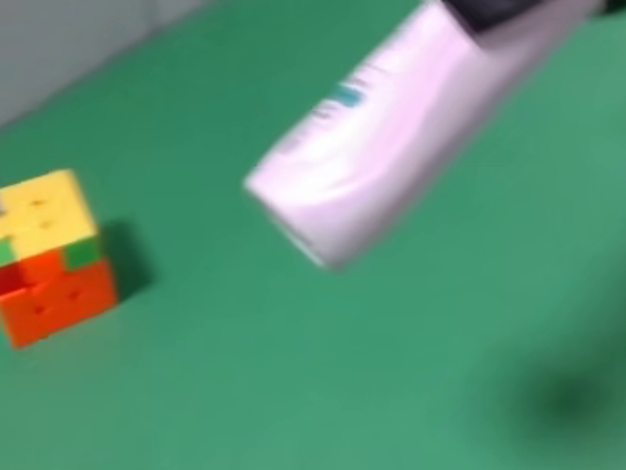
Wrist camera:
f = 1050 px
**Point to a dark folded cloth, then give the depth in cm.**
Not in this picture.

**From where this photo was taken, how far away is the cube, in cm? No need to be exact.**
45 cm.

